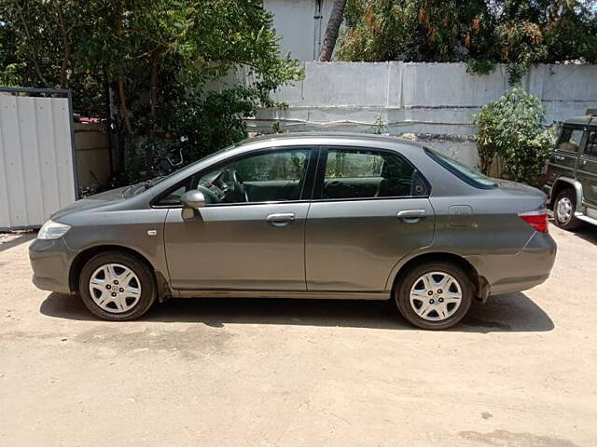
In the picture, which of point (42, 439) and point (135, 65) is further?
point (135, 65)

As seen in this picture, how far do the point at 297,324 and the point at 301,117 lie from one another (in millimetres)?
6612

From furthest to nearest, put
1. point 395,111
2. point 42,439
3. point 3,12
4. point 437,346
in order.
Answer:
point 395,111
point 3,12
point 437,346
point 42,439

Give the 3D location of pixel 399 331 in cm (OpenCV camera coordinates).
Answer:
(88, 94, 453)

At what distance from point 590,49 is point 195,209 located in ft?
31.2

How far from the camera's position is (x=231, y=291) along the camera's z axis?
15.0ft

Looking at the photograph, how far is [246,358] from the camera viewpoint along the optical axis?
4004 millimetres

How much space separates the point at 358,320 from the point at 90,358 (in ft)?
7.49

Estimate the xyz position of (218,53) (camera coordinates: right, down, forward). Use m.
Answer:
(-1.34, -2.87, 8.78)

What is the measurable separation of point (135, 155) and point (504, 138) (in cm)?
683

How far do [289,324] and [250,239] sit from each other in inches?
34.4

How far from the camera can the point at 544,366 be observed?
3.98m

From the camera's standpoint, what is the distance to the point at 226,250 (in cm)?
445

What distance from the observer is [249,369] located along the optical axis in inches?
152

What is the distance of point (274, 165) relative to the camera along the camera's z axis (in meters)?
4.59

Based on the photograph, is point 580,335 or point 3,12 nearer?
point 580,335

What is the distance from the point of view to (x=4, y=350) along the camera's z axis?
13.5 feet

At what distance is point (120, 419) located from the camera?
3211 mm

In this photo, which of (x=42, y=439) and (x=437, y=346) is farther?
(x=437, y=346)

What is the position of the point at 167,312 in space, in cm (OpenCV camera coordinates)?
(-123, 84, 491)

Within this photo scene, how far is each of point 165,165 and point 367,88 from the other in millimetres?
4265

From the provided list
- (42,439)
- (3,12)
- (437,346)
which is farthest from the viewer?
(3,12)

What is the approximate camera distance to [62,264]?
14.9ft
